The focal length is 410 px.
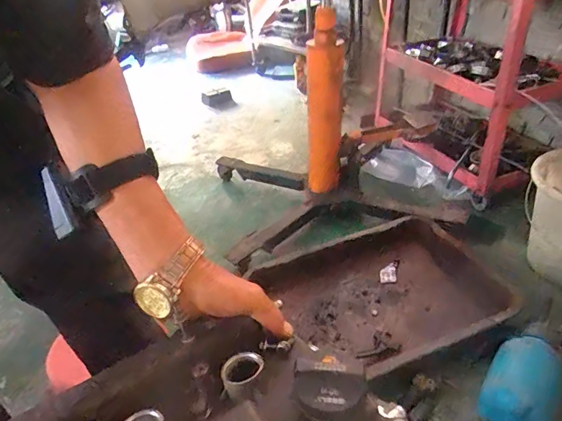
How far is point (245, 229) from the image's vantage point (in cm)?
152.7

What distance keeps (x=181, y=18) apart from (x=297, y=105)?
84.6 cm

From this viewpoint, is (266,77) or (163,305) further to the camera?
(266,77)

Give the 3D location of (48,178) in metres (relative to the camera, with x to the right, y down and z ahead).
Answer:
(-0.214, -0.030, 0.379)

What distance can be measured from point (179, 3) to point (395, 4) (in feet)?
2.835

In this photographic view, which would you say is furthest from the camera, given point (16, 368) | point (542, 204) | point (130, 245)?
point (16, 368)

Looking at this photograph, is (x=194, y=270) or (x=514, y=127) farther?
(x=514, y=127)

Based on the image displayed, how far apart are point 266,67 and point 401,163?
53.71 inches

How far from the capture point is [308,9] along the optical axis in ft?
7.311

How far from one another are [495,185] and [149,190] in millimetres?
1297

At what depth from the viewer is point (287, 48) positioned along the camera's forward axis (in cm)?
249.0

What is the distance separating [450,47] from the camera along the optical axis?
57.82 inches

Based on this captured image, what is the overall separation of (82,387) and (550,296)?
45.68 inches

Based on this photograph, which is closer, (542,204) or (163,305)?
(163,305)

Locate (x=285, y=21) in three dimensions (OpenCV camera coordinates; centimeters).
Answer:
(2.9, -116.4, 251.1)

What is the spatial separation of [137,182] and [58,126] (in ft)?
0.291

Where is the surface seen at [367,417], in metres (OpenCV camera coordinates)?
(0.065, 0.154, 0.305)

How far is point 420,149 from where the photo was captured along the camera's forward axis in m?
1.664

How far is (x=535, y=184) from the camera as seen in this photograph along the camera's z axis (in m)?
1.044

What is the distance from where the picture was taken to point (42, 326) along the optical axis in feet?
4.155

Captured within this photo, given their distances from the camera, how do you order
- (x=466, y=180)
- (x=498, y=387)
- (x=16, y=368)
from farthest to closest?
(x=466, y=180)
(x=16, y=368)
(x=498, y=387)

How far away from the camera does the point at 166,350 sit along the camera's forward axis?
35.3 cm

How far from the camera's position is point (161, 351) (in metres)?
0.354
